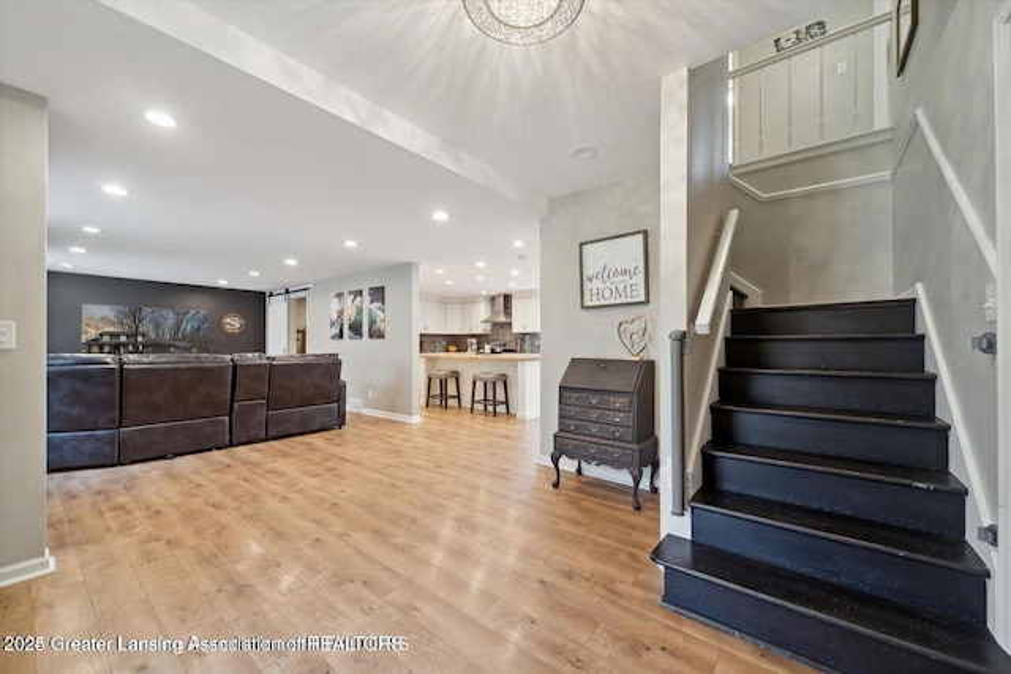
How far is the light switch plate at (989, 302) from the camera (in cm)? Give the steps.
Edge pixels: (990, 282), (989, 323)
Physical span ≈ 12.5 cm
Apparent span = √((990 − 989)² + (323 − 282)²) = 41 px
Focal length ≈ 390 px
Depth = focal length × physical span / apparent span = 390 × 12.5 / 41 = 118.9 cm
